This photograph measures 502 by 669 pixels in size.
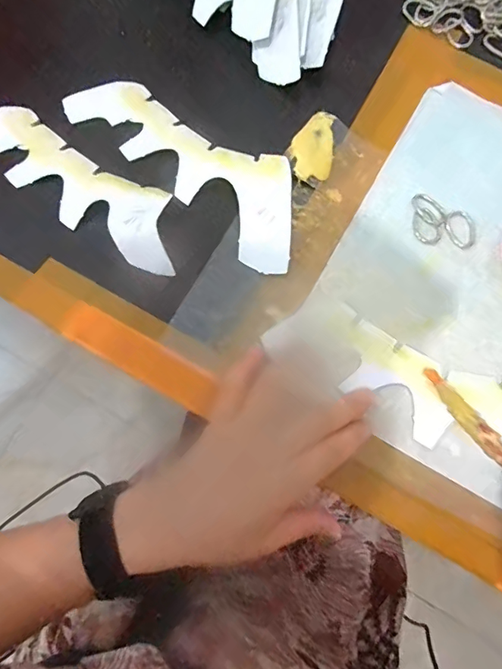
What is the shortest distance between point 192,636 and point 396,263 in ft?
1.01

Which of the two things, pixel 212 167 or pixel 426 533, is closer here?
pixel 426 533

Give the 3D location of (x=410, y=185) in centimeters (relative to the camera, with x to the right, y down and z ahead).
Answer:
(12.0, -11.3, 34.4)

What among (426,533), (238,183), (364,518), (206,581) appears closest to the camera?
(426,533)

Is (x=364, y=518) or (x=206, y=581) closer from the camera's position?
(x=206, y=581)

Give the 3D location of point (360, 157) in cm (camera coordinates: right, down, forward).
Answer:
(8.4, -13.6, 35.0)

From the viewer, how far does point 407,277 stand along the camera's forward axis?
12.94 inches

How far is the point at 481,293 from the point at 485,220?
2.21 inches

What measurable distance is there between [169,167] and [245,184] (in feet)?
0.20

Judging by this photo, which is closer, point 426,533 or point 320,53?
point 426,533

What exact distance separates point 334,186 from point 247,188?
66mm

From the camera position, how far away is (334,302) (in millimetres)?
323

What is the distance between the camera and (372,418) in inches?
12.09

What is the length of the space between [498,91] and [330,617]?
1.543 feet

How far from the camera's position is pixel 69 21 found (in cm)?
59.7

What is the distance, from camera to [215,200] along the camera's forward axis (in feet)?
1.14

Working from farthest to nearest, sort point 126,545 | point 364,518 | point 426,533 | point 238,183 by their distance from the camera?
point 364,518 → point 238,183 → point 426,533 → point 126,545

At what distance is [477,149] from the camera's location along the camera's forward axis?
1.144 feet

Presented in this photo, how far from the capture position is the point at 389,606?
1.439 feet

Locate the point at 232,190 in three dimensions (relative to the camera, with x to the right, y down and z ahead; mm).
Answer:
(-14, -109, 344)

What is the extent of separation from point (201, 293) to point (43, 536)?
190 millimetres

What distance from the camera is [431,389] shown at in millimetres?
307

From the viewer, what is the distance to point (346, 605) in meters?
0.42
